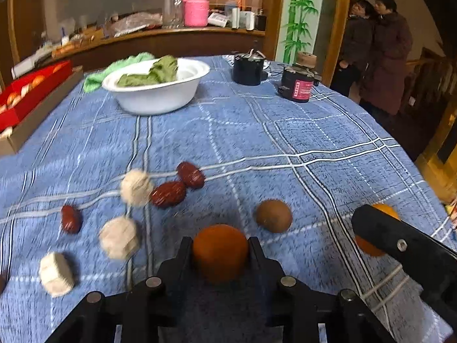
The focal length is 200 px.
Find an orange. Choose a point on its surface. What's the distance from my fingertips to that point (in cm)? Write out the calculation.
Where the fingertips would meet: pixel (215, 245), depth ~ 13.1 cm
Orange: pixel (219, 252), depth ~ 10.4 cm
Ahead = object depth - fingertip depth = 10.4 - 13.1 = -2.7 cm
Right of the fingertips ~ 0.2 cm
Down from the fingertips ~ -0.3 cm
Distance = sqrt(ahead**2 + right**2 + down**2) = sqrt((-2.7)**2 + 0.2**2 + (-0.3)**2) = 2.7 cm
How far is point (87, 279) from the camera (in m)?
0.111
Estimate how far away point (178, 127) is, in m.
0.229
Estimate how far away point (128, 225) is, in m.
0.125
